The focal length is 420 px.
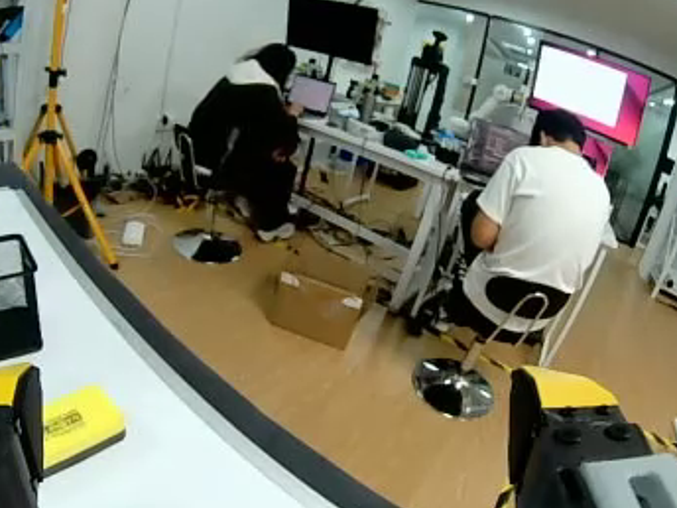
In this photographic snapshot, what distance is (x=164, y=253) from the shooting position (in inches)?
77.76

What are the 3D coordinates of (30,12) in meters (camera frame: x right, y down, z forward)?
(-1.636, -1.264, 1.489)

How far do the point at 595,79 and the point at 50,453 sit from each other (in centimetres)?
220.1

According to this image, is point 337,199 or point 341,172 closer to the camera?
point 337,199

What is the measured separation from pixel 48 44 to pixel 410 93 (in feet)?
11.082

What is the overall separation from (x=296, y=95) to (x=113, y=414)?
2094 mm

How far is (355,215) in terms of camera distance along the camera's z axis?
3.131m

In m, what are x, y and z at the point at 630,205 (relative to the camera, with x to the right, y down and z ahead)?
(3.899, -0.453, 4.474)

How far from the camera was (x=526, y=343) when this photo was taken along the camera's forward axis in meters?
2.114

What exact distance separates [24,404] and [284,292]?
5.166 feet

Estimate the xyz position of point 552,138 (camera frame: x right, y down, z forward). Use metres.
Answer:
(0.736, -0.356, 1.236)

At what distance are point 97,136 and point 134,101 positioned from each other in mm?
366

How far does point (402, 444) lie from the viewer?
1.339 m

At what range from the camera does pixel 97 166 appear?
2426mm

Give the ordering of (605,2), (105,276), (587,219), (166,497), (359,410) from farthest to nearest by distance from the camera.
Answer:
(605,2) → (359,410) → (587,219) → (105,276) → (166,497)

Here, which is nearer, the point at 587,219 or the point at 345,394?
the point at 587,219

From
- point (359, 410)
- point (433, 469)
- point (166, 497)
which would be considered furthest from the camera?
point (359, 410)

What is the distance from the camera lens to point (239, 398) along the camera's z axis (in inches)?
14.85

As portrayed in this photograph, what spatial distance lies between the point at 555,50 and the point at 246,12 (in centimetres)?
241.1

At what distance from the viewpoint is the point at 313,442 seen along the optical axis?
126.3cm

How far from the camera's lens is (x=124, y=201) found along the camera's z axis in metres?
2.334

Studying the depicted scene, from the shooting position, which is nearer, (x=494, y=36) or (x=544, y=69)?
(x=544, y=69)

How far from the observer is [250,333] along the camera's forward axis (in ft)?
5.414
